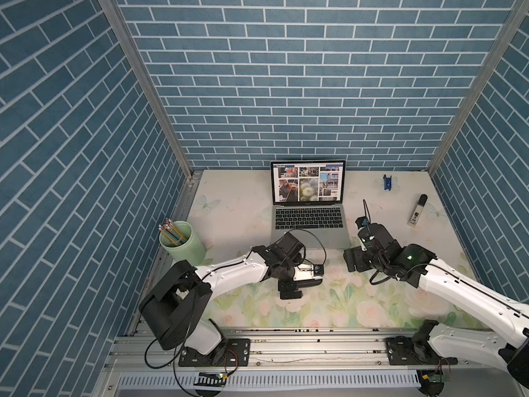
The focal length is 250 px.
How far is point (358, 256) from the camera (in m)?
0.713
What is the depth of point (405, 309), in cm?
83.8
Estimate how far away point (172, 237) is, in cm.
84.1
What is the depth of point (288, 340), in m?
0.787
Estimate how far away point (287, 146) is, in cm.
115.7
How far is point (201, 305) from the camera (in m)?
0.439
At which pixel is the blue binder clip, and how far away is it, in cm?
(387, 179), 118.1 cm
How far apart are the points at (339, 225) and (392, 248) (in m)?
0.437
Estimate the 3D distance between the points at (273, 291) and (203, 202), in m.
0.513
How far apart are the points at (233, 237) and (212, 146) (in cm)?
43.9
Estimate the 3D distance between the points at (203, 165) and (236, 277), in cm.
84.8
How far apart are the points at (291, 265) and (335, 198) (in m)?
0.425
